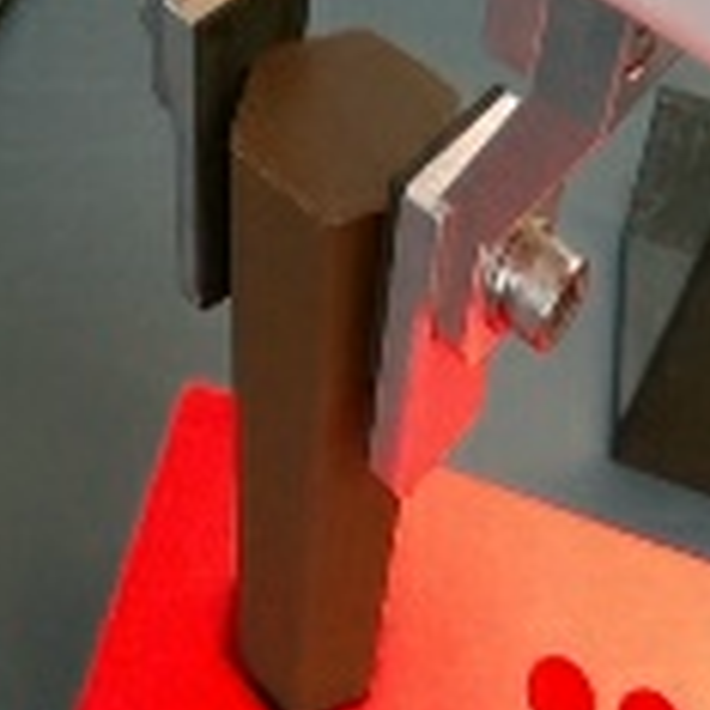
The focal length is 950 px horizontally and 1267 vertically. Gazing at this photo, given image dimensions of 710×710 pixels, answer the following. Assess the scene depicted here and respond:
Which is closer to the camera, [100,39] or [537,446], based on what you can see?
[537,446]

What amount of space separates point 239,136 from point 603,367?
23.0cm

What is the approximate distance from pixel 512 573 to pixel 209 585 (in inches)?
2.77

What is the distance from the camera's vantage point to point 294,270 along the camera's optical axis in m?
0.130

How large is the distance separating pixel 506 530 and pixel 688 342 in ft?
0.286

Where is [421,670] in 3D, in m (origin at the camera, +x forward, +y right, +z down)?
(0.204, 0.014, 0.051)

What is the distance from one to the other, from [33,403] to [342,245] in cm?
19.0

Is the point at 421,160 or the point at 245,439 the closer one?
the point at 421,160

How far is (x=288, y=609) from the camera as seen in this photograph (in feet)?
0.553

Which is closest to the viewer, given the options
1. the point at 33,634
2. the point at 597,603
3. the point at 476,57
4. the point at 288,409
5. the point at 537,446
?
the point at 288,409

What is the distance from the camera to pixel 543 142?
111 mm

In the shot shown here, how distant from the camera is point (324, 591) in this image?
0.165 metres

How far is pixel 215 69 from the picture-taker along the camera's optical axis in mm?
136

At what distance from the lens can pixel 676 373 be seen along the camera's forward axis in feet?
0.952

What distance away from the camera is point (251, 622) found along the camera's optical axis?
182 millimetres

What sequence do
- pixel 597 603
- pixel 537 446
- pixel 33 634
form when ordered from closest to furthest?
pixel 597 603 → pixel 33 634 → pixel 537 446

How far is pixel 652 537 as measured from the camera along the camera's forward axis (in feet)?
0.986

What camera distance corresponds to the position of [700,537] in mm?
304

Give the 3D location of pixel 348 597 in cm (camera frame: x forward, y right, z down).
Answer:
(17.1, -0.1, 3.3)

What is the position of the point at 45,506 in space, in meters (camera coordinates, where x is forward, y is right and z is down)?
(0.267, -0.090, 0.033)

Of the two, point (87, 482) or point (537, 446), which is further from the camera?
point (537, 446)

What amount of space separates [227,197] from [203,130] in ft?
0.036

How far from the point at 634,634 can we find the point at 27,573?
0.159 metres
